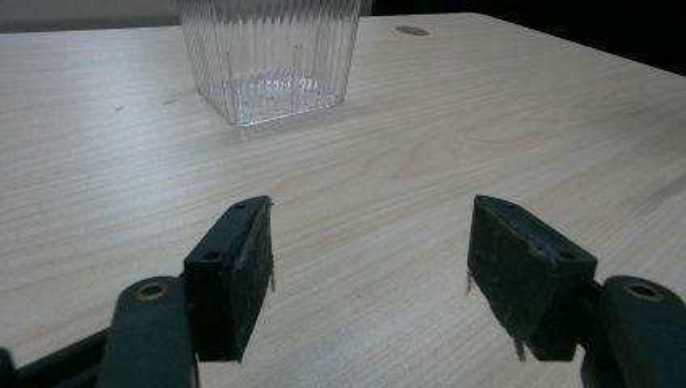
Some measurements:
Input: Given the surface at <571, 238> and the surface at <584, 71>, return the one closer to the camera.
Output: the surface at <571, 238>
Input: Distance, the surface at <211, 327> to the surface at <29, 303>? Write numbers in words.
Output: eleven centimetres
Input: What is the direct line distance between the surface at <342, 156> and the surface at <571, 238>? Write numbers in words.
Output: fourteen centimetres
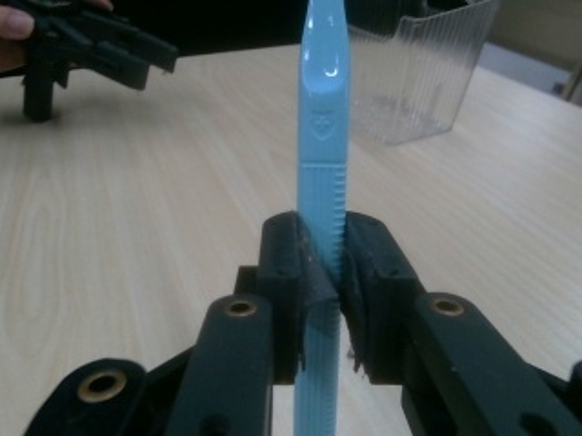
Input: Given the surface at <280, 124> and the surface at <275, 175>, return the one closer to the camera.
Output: the surface at <275, 175>
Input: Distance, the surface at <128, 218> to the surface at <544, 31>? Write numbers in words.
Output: one hundred eighty-five centimetres
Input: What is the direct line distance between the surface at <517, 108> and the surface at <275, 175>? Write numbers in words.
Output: thirty centimetres
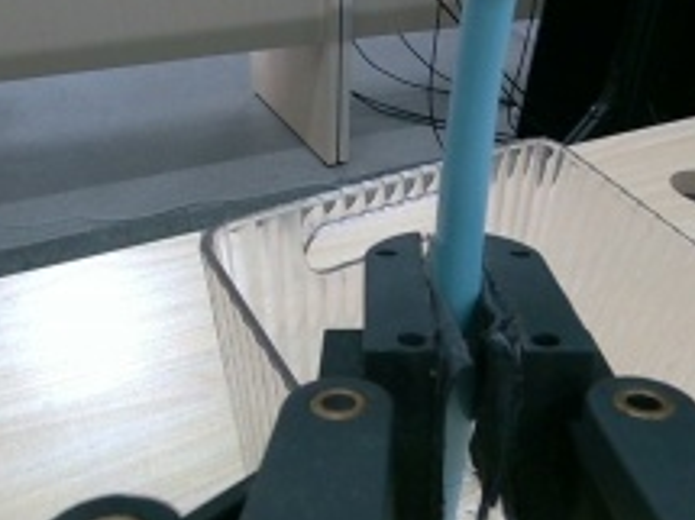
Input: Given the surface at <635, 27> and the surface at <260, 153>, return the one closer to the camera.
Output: the surface at <635, 27>
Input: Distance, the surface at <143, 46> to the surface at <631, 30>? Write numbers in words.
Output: one hundred centimetres
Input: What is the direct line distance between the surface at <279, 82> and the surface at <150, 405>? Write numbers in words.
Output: one hundred eighty-five centimetres
